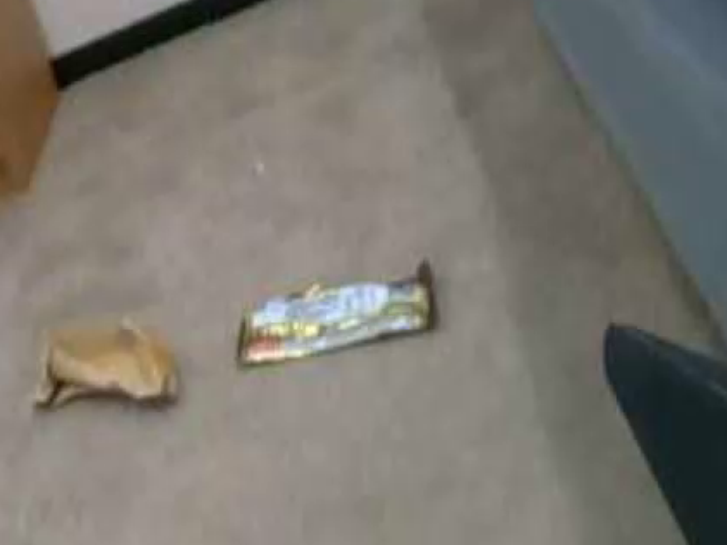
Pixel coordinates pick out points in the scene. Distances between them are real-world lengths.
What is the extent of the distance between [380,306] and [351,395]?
95 millimetres

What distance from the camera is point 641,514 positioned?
66.2 cm

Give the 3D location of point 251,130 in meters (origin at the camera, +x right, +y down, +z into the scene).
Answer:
(-0.168, -0.158, 1.253)

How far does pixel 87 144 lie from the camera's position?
4.541ft

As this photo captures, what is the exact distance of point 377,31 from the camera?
1363 millimetres

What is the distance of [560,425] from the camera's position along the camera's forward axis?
2.409 ft

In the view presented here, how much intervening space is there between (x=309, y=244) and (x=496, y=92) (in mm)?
296

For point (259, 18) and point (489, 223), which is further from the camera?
point (259, 18)

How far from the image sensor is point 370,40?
52.75 inches

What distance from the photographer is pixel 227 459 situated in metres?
0.799

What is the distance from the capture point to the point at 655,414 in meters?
0.126

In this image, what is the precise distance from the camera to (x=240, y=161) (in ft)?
3.929

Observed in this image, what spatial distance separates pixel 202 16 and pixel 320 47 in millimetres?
322

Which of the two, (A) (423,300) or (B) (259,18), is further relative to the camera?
(B) (259,18)

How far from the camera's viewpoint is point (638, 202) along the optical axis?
911mm

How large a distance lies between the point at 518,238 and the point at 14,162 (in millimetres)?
839

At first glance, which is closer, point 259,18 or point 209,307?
point 209,307

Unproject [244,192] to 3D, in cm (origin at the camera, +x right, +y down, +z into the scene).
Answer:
(-16.1, -8.1, 113.2)

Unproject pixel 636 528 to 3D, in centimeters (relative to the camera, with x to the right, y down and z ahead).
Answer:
(19.0, 13.8, 65.4)

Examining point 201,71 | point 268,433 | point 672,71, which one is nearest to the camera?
point 672,71

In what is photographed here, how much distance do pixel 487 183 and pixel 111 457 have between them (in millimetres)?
474

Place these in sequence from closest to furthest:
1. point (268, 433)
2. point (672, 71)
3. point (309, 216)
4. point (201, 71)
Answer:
point (672, 71) < point (268, 433) < point (309, 216) < point (201, 71)

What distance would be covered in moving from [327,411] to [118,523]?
0.213m
